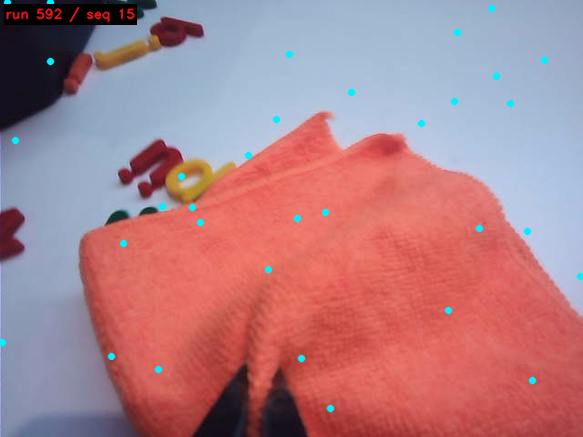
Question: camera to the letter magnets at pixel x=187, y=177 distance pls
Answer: About 8.0 in.

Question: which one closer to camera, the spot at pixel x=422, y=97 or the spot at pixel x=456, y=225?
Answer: Going with the spot at pixel x=456, y=225.

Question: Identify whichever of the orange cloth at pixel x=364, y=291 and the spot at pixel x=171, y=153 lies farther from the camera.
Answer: Looks like the spot at pixel x=171, y=153.

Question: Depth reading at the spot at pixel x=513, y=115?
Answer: 8.8 in, roughly.

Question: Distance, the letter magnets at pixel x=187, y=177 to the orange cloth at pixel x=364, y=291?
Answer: About 4.4 in apart.

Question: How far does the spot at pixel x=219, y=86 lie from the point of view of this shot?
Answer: 9.7 in or so.

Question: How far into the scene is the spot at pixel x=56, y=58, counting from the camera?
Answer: Looks like 9.3 in.

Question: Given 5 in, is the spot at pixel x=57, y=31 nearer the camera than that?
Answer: No

